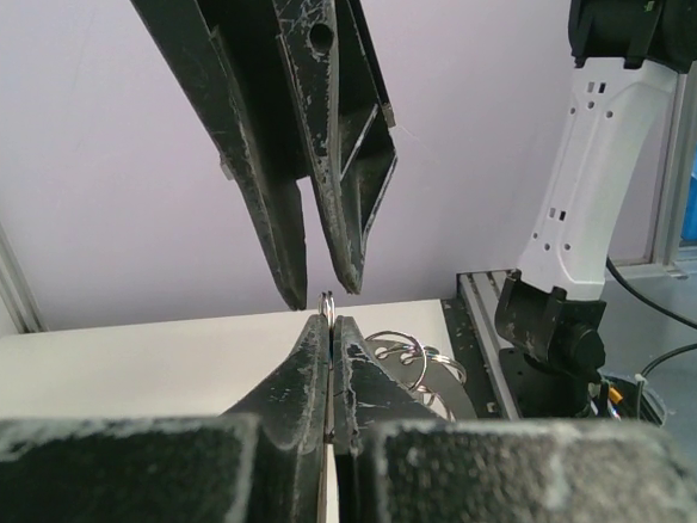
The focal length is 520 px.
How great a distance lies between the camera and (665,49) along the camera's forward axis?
37.5 cm

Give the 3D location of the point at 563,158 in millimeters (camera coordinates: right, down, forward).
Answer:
(181, -87, 436)

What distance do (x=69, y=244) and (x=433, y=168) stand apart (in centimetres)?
57.9

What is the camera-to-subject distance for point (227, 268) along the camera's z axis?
2.684 ft

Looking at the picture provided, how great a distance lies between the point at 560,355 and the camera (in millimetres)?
447

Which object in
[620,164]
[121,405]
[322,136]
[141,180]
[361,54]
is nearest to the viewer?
[322,136]

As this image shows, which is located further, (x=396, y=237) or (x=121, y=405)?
(x=396, y=237)

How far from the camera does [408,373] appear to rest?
0.601 m

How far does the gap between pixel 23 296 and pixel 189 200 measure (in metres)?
0.340

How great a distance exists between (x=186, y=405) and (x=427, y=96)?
50.5 centimetres

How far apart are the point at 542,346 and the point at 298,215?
1.079 ft

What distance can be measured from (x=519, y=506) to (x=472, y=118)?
73.4cm

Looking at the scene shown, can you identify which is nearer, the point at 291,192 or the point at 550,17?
the point at 291,192

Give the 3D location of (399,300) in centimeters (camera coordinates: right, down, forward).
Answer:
(8.1, 6.3, 83.5)

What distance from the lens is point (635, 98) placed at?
393 millimetres

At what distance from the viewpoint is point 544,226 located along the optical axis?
17.78 inches

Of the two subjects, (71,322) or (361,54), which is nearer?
(361,54)

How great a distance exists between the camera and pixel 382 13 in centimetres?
66.1

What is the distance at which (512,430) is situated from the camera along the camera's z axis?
3.3cm

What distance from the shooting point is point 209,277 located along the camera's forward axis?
826 millimetres

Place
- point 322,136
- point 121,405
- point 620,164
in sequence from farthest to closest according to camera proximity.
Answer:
point 121,405, point 620,164, point 322,136

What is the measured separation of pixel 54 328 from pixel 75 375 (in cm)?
23.2

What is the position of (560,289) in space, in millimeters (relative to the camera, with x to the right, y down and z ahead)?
(178, 24, 434)
